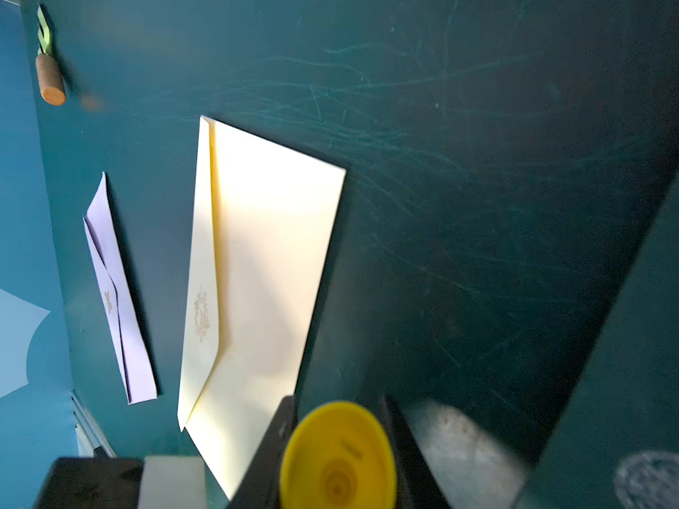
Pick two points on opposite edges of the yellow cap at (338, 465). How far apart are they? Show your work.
Physical size ~ 2.6 cm
Edge pixels: (281, 465), (394, 465)
Apparent size = 394 - 281 = 113 px
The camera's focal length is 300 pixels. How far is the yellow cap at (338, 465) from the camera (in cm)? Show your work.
Distance from the camera = focal length * physical size / apparent size = 300 * 2.6 / 113 = 6.9 cm
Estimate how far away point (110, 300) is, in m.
0.34
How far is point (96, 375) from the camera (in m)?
0.43
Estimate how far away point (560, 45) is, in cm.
7.1
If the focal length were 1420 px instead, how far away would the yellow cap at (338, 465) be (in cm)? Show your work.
Distance from the camera = focal length * physical size / apparent size = 1420 * 2.6 / 113 = 32.7 cm
